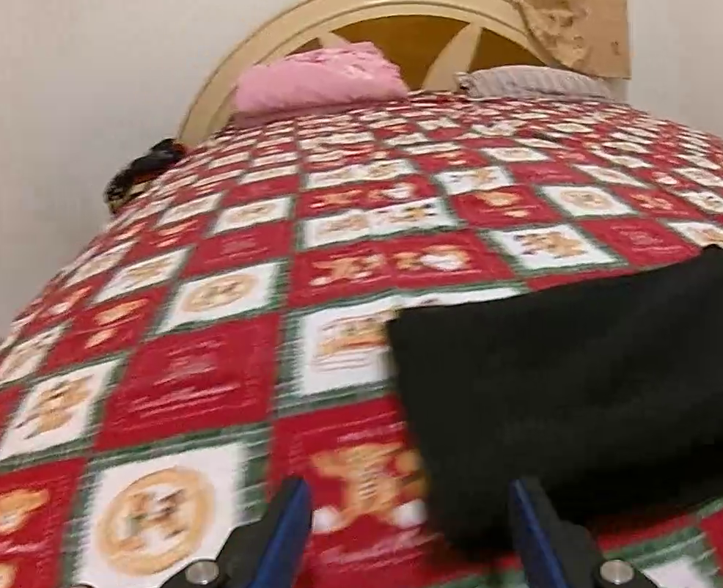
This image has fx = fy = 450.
Query: What's the range from the camera to the point at (702, 501)?
Result: about 12 cm
Query: Estimate the camera's range to the bed at (165, 383).
Result: about 23 cm
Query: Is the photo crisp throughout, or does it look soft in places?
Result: It looks soft and somewhat blurry, especially in the foreground.
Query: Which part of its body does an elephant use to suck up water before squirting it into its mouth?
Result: Its trunk
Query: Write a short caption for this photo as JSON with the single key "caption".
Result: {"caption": "A dark cloth lying on a bed with a red, white and green patchwork-patterned cover"}
Query: I'm trying to figure out if the point at (669, 549) or the point at (292, 133) is closer to the camera. Which?
Result: the point at (669, 549)
Query: Along the viewing direction, how far away is the round headboard at (392, 2)?
Result: about 157 cm
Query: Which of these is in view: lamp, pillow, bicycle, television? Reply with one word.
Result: Pillow
